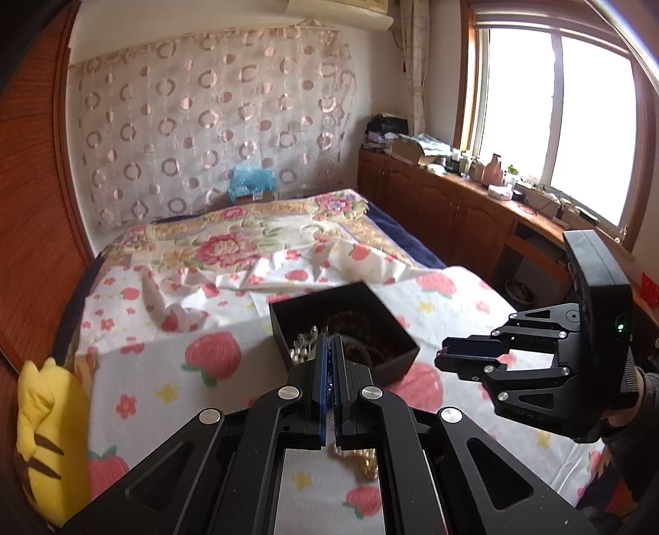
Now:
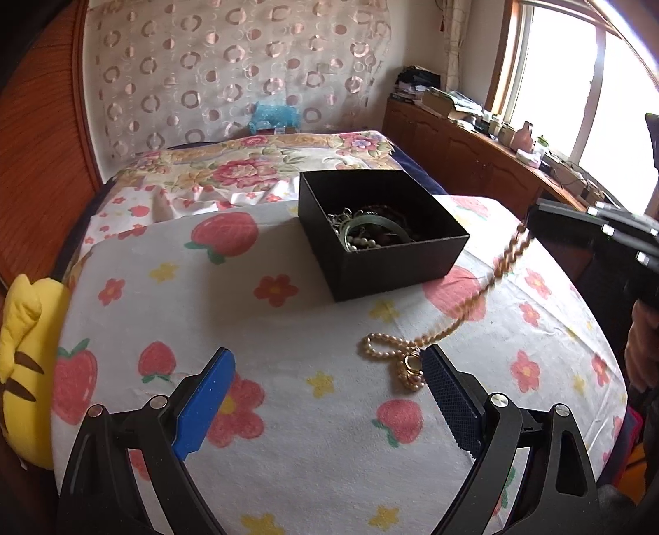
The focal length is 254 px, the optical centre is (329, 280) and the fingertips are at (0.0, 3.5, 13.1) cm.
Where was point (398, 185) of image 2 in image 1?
[358, 295]
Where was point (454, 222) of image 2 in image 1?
[405, 334]
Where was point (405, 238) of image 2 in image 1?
[364, 353]
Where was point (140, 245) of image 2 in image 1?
[142, 362]
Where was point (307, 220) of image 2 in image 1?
[280, 341]
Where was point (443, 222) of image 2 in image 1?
[397, 333]
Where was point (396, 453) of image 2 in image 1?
[362, 523]
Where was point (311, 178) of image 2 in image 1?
[276, 308]
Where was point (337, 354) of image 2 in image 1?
[313, 459]
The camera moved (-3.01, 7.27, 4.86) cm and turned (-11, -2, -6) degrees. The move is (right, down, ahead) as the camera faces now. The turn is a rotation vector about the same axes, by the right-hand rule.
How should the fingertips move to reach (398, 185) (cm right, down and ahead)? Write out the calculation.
In image 1: (358, 295)
Lens distortion: too large to triangulate
Estimated depth ~ 27.9 cm
Right of the camera ~ 8.3 cm
Down from the camera ~ -11.2 cm
Offset = (right, down, depth) - fingertips = (8.3, -11.2, 27.9) - (0.0, 3.5, 13.1) = (8.3, -14.7, 14.8) cm
Between the fingers? no
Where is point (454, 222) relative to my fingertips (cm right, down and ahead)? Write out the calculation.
In image 1: (405, 334)
Lens distortion: too large to triangulate
Estimated depth ~ 21.6 cm
Right of the camera ~ 11.9 cm
Down from the camera ~ -5.5 cm
Offset = (right, down, depth) - fingertips = (11.9, -5.5, 21.6) - (0.0, 3.5, 13.1) = (11.9, -9.0, 8.5) cm
Between the fingers? no
